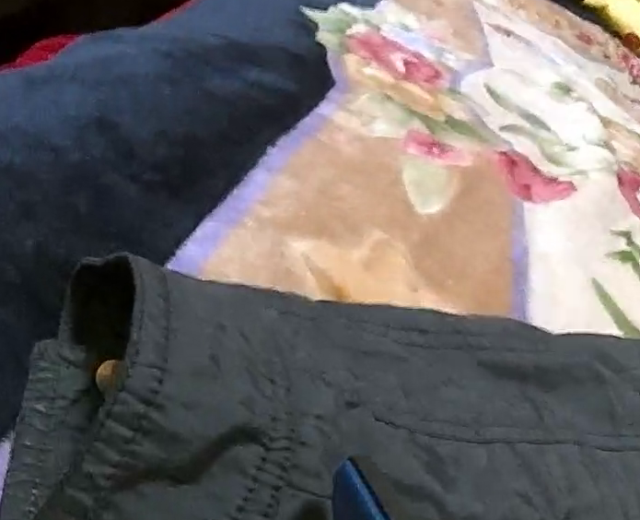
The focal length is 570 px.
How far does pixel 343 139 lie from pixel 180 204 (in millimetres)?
105

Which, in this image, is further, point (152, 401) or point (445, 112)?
point (445, 112)

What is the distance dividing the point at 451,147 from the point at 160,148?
0.588ft

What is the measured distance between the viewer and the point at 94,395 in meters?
0.124

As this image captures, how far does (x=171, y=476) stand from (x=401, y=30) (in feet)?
1.628

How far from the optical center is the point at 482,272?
0.228 meters

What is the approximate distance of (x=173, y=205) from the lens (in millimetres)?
191

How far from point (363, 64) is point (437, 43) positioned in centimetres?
19.6

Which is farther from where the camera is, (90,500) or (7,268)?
(7,268)

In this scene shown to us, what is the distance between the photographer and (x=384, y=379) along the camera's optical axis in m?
0.156

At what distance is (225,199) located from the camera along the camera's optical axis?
206 mm

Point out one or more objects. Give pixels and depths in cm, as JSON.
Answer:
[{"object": "sleeve cuff", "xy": [132, 431], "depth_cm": 9.9}]

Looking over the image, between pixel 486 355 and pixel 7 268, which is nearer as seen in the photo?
pixel 7 268

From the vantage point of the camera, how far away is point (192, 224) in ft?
0.631

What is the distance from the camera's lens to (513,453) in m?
0.160

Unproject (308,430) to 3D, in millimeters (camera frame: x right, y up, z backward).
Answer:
(-2, -38, -124)

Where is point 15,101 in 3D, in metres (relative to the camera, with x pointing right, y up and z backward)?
(-0.096, 0.055, -0.162)

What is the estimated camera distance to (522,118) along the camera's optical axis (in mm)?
429
